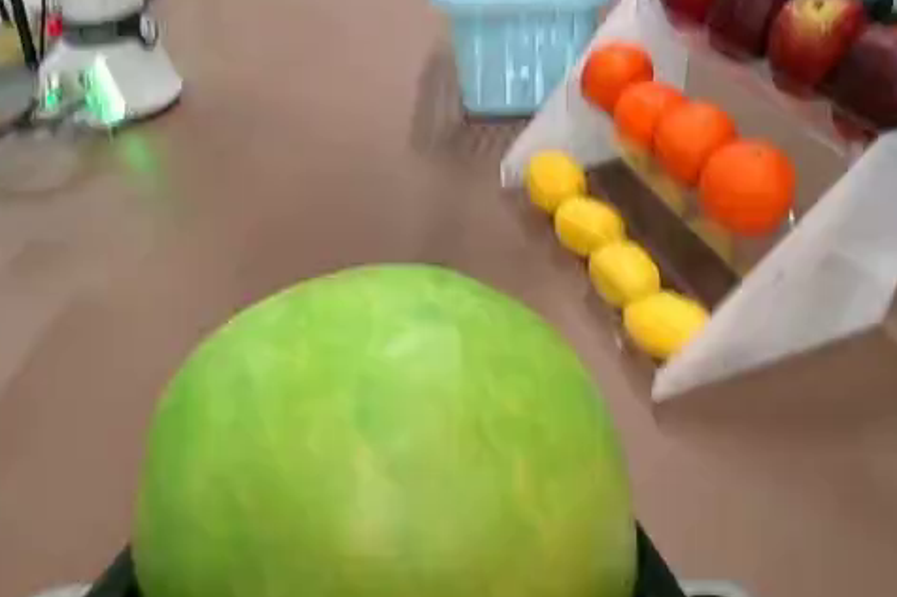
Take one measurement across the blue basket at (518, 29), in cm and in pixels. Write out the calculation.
Actual span ≈ 17.7 cm
Edge pixels: (451, 18), (598, 10)
Span in the image = √((598 − 451)² + (18 − 10)²) = 147 px
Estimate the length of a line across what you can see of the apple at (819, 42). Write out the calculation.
Actual span ≈ 6.6 cm
Edge pixels: (777, 13), (842, 59)
Span in the image = √((842 − 777)² + (59 − 13)²) = 80 px
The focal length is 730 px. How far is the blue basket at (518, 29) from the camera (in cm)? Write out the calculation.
Depth = focal length × actual span ÷ span in the image = 730 × 17.7 ÷ 147 = 87.9 cm
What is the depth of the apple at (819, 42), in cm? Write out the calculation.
Depth = focal length × actual span ÷ span in the image = 730 × 6.6 ÷ 80 = 60.2 cm
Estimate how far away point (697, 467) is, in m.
0.558
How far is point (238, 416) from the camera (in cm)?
10.0
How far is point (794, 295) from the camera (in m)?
0.590
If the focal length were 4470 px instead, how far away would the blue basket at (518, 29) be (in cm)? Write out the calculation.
Depth = focal length × actual span ÷ span in the image = 4470 × 17.7 ÷ 147 = 538.2 cm
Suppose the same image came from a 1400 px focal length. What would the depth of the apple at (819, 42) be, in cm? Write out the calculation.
Depth = focal length × actual span ÷ span in the image = 1400 × 6.6 ÷ 80 = 115.5 cm
